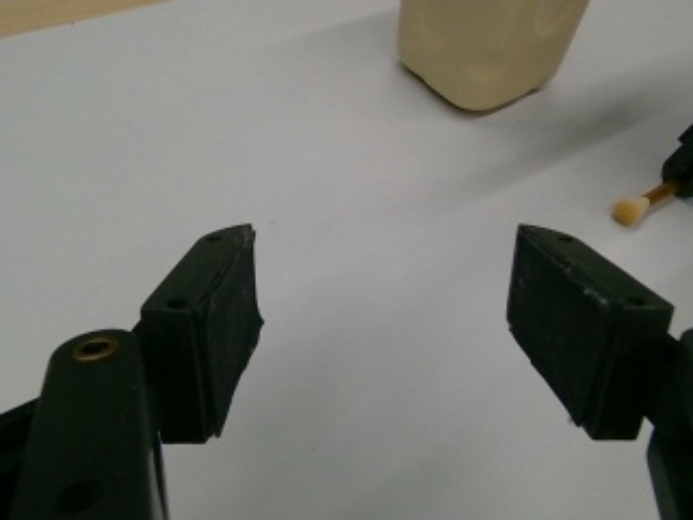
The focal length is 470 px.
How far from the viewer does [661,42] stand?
33.2 cm

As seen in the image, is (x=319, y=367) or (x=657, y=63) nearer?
(x=319, y=367)

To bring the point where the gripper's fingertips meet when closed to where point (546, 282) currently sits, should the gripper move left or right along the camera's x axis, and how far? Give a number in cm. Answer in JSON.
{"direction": "right", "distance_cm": 2.8}

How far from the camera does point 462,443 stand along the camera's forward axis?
171 mm

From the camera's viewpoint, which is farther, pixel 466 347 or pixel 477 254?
pixel 477 254

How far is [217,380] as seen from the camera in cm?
8.1

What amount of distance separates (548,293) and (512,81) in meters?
0.21

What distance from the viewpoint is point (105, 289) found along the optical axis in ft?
0.67

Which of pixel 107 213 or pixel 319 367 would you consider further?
pixel 107 213

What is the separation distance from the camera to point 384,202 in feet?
0.78

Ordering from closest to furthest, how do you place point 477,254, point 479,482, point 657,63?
point 479,482
point 477,254
point 657,63

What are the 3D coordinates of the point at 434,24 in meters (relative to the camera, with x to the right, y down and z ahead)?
(0.047, -0.127, 0.252)

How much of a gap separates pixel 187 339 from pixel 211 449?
4.40 inches

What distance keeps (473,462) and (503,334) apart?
5.5 centimetres

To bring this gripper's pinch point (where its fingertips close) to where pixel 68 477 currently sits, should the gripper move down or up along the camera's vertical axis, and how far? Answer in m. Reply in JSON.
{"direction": "down", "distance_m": 0.022}

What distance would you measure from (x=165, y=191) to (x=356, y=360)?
13.1cm

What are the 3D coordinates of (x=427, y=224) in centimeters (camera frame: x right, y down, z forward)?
(4.0, -1.8, 23.1)

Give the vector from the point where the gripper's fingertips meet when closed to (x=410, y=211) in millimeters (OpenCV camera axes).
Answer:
(20, -26, 123)

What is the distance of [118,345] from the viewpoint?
2.85 inches

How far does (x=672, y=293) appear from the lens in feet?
0.69

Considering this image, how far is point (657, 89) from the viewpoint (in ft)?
0.98

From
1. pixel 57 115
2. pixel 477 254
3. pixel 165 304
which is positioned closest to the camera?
pixel 165 304

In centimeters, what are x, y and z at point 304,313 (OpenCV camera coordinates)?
(-1.8, 2.3, 20.1)

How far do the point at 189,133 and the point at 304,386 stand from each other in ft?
0.53

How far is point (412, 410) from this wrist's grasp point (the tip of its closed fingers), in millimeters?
87

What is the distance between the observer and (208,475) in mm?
163

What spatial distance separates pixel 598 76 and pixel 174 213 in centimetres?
28.0
